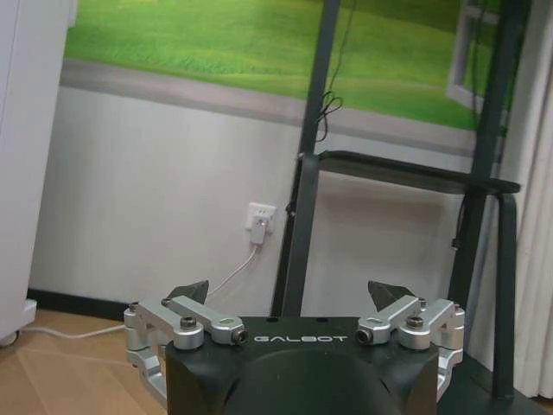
Can you tell how far point [477, 238] is from the camera? 0.972 meters
From where this photo was taken, how far away is point [444, 18]? 1.052 meters
What distance separates point [224, 281] from the camera? 1.060 meters
Depth to point [460, 86], please. 1.065 meters
